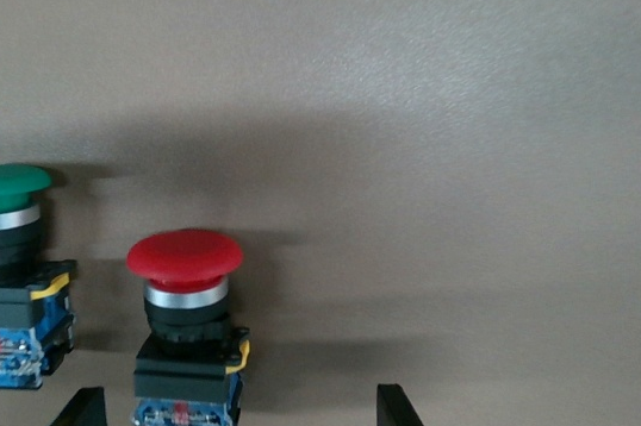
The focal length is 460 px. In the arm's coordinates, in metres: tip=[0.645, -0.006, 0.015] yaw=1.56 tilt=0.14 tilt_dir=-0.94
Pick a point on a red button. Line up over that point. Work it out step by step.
Red button: at (188, 260)
Where the gripper would land: (251, 362)
Offset right in the image: about -0.017 m
Offset up in the image: about 0.050 m
Image right, in the arm's axes = (cos(yaw), sin(yaw)) = (cos(1.56), sin(1.56)) = (0.011, 1.000)
Image up, in the arm's axes = (-sin(yaw), cos(yaw)) = (-1.000, 0.011)
Move = offset right * image right + offset up * image up = -0.017 * (0.011, 1.000) + 0.050 * (-1.000, 0.011) = (-0.050, -0.016) m
Goal = tip + move = (0.645, -0.006) + (-0.050, -0.016) = (0.595, -0.022) m
Length of the move = sqrt((-0.050)^2 + (-0.016)^2) = 0.052 m
Lined up already (within 0.02 m)? 0.052 >= 0.02, so no
